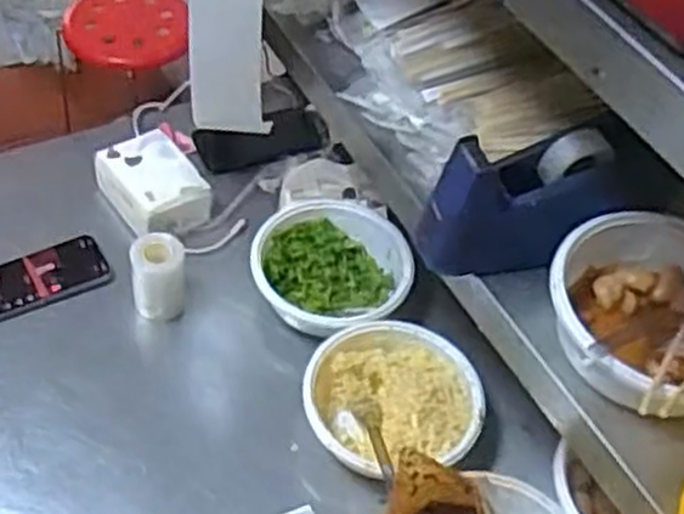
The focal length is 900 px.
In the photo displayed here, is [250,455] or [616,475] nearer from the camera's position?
[616,475]

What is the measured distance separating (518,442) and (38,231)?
1.929ft

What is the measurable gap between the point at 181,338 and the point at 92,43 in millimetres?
1222

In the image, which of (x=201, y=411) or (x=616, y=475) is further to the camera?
(x=201, y=411)

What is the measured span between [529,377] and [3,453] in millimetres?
501

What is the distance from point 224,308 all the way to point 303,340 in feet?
0.347

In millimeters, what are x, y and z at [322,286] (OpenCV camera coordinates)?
(-24, 34, 1019)

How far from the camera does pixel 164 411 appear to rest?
91.6 centimetres

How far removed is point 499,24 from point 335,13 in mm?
158

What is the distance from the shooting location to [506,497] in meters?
0.841

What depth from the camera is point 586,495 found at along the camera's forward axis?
33.43 inches

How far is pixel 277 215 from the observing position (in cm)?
103.8

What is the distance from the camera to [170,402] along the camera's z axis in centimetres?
92.4

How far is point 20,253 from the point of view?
1.028 m

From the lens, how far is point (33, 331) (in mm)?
945

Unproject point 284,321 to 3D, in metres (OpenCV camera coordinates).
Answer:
(-0.063, 0.070, 0.971)

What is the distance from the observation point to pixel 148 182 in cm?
104.1

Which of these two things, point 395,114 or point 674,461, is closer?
point 674,461

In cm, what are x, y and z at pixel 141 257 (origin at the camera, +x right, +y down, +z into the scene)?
(-20.9, 0.0, 92.8)

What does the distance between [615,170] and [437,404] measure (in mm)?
278

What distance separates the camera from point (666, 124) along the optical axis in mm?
540
